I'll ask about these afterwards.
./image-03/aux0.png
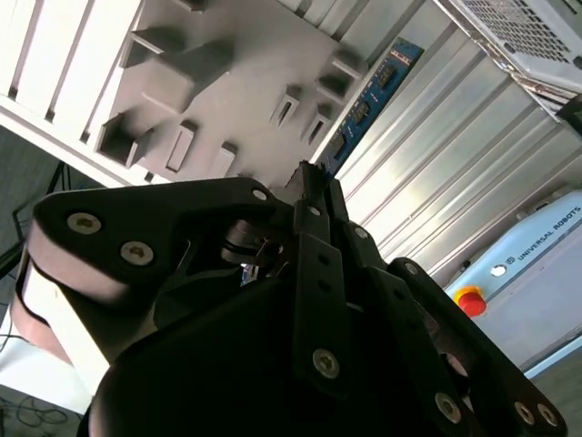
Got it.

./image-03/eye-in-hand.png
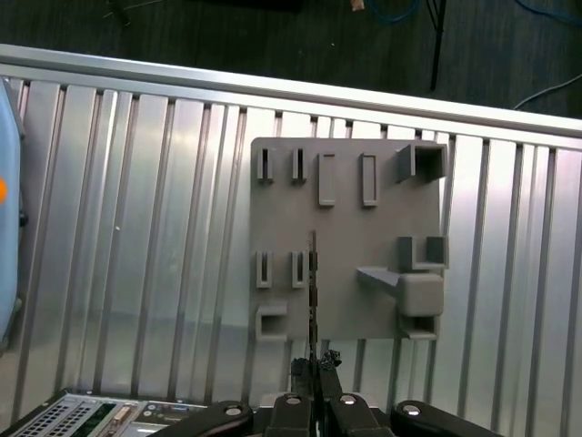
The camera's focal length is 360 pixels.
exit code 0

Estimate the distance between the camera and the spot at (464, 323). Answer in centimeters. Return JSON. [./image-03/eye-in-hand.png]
{"result_cm": 39.6}
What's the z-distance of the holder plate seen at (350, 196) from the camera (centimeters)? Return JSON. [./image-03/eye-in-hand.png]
{"result_cm": 38.9}
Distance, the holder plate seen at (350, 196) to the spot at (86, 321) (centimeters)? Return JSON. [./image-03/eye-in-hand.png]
{"result_cm": 31.2}
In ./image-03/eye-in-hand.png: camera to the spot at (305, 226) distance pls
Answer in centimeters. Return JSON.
{"result_cm": 38.7}
